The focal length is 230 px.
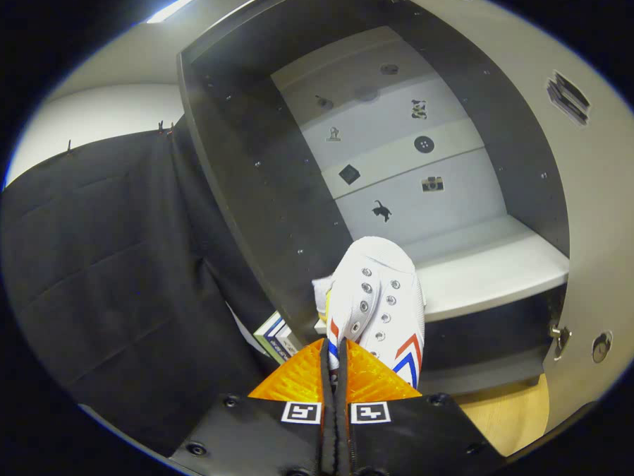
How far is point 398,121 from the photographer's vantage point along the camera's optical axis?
0.381 m

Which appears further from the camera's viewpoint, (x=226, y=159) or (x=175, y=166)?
(x=175, y=166)

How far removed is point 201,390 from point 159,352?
232 mm

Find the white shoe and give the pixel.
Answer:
(378, 295)

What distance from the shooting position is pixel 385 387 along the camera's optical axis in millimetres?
81

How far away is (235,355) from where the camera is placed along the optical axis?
30.26 inches

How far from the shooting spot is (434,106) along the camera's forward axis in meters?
0.337

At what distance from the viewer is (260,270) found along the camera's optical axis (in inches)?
9.65

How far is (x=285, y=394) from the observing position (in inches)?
3.07

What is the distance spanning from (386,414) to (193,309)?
2.934ft

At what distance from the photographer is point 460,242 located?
33.5 cm

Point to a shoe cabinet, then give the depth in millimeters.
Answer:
[233,197], 250 millimeters

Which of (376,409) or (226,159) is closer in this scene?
(376,409)

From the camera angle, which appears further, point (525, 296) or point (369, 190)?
point (369, 190)

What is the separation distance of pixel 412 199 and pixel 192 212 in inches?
32.85

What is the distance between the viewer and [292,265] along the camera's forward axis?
0.291 meters

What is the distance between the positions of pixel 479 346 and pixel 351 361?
1.108 feet

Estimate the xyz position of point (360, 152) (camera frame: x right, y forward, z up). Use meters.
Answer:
(0.083, 0.433, 0.200)

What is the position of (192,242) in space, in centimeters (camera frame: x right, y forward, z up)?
(-51.8, 86.5, -1.6)
